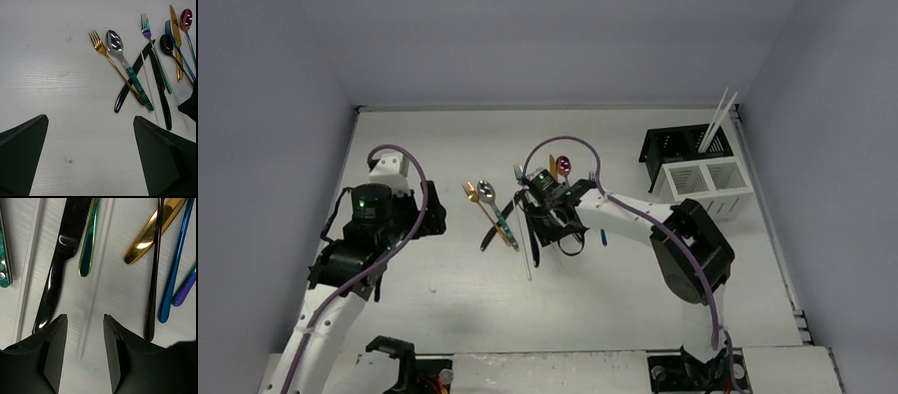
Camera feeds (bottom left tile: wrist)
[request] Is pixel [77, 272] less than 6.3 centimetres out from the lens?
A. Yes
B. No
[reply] B. No
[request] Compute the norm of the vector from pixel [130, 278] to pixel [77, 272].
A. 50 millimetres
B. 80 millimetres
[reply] A. 50 millimetres
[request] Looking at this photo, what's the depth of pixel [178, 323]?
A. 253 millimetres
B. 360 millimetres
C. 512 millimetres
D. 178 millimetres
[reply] D. 178 millimetres
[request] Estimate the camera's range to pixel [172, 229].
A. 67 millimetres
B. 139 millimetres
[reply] B. 139 millimetres
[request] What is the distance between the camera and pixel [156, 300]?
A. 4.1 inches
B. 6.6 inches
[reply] B. 6.6 inches
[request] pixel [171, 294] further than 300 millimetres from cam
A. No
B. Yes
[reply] A. No
